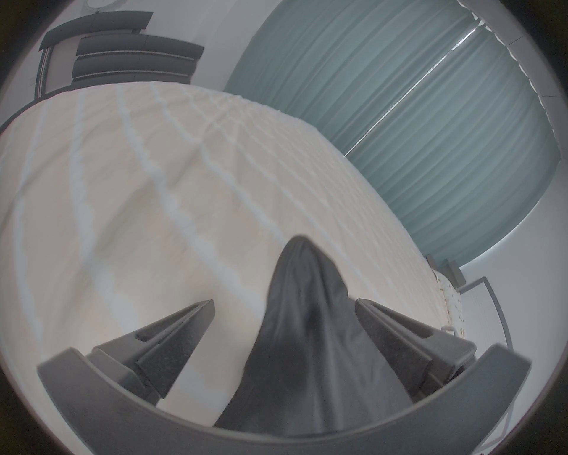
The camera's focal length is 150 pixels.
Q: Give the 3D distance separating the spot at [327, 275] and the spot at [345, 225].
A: 6.2 in
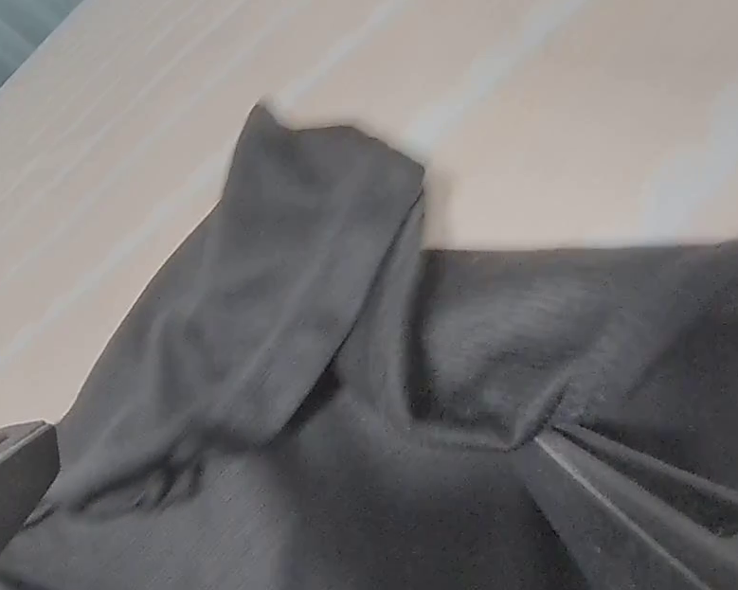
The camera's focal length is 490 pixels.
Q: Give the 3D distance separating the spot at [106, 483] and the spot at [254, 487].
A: 2.2 in
